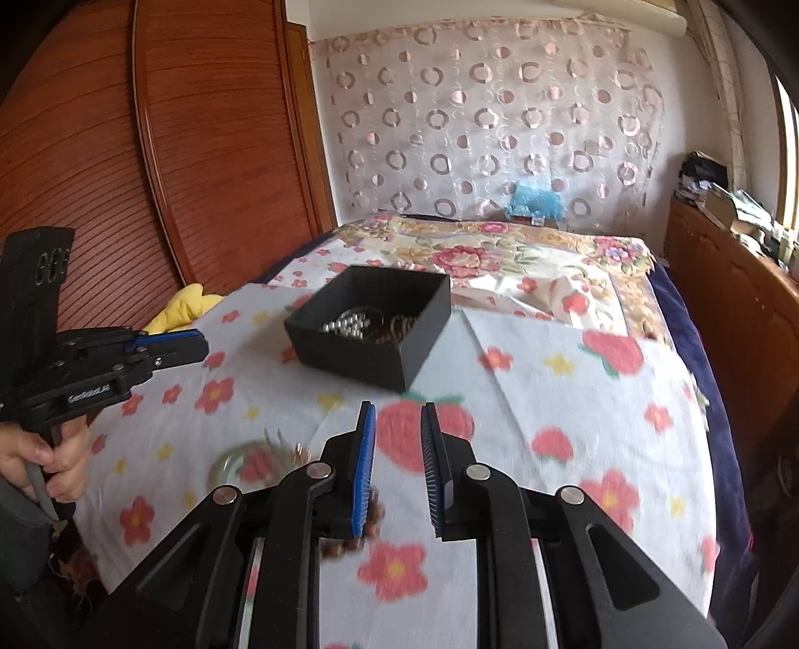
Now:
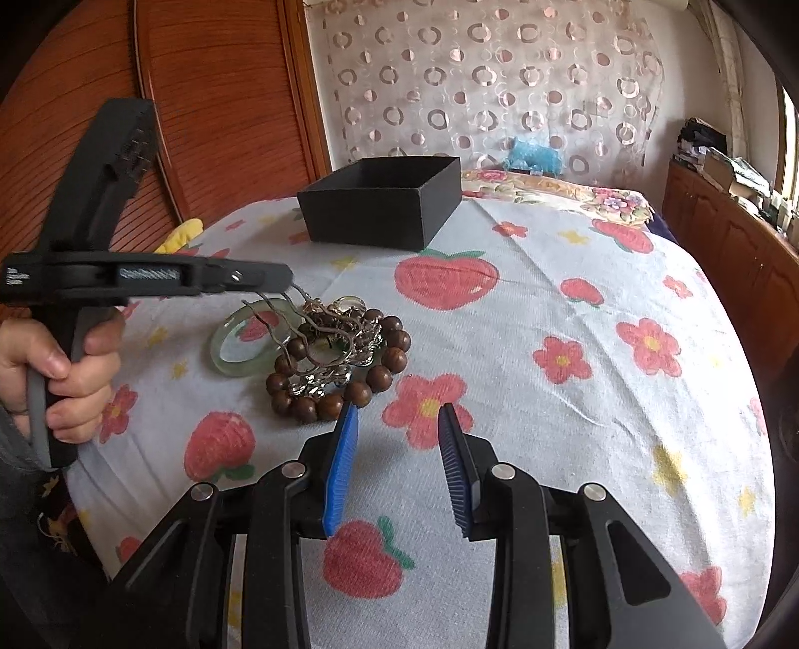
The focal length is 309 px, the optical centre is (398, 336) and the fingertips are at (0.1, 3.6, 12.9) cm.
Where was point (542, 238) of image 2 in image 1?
[526, 371]
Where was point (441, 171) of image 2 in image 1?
[425, 308]
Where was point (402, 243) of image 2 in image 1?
[385, 386]
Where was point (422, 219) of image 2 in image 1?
[403, 371]
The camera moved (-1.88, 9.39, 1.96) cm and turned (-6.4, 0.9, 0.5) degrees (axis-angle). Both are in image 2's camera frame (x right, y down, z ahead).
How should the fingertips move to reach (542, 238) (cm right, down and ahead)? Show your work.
Same point in image 1: (526, 371)
Lens distortion: too large to triangulate
Estimated depth ≈ 25.8 cm
Right of the camera ≈ 13.7 cm
Down from the camera ≈ -9.2 cm
Offset = (right, down, depth) - fingertips = (13.7, -9.2, 25.8) - (0.1, 3.6, 12.9) = (13.6, -12.8, 12.9) cm
Between the fingers? no
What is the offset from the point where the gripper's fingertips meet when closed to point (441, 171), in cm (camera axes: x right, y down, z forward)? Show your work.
Same point in image 1: (425, 308)
Lens distortion: too large to triangulate
Estimated depth ≈ 24.9 cm
Right of the camera ≈ 4.0 cm
Down from the camera ≈ -14.9 cm
Offset = (right, down, depth) - fingertips = (4.0, -14.9, 24.9) - (0.1, 3.6, 12.9) = (3.9, -18.5, 12.0) cm
Between the fingers? no
